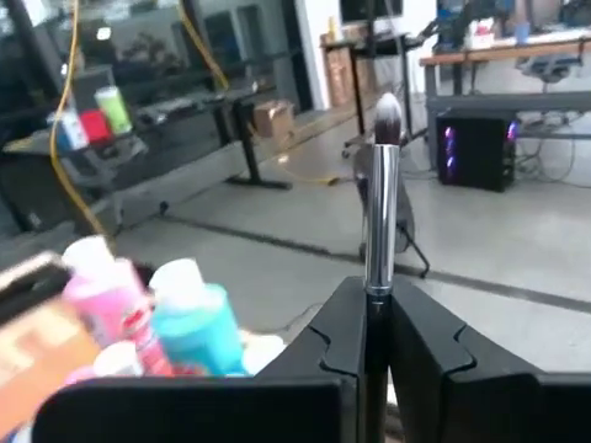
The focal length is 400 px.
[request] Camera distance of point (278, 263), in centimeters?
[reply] around 216.4 centimeters
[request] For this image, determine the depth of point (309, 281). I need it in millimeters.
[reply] around 1962 millimeters
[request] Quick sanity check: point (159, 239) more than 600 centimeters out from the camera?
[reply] no
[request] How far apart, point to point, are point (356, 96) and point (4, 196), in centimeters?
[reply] around 283.3 centimeters
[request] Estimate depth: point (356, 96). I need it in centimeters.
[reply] around 351.8 centimeters
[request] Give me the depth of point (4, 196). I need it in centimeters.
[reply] around 311.9 centimeters
